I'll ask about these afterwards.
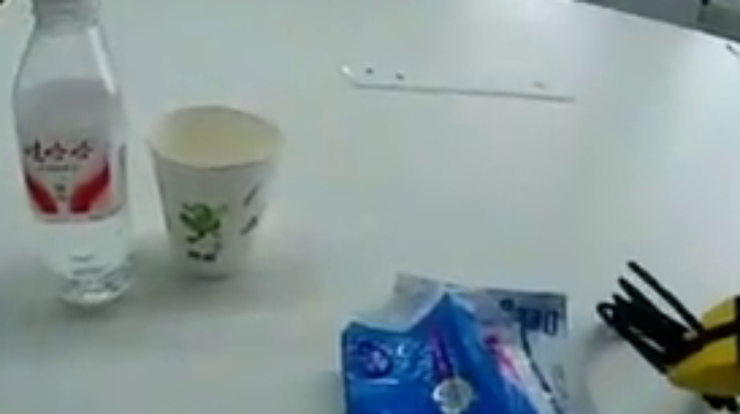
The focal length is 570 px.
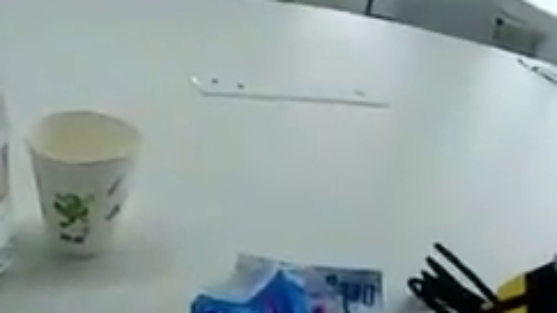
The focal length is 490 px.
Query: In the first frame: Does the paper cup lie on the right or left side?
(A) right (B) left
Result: (B) left
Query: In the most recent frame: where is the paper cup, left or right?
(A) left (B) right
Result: (A) left
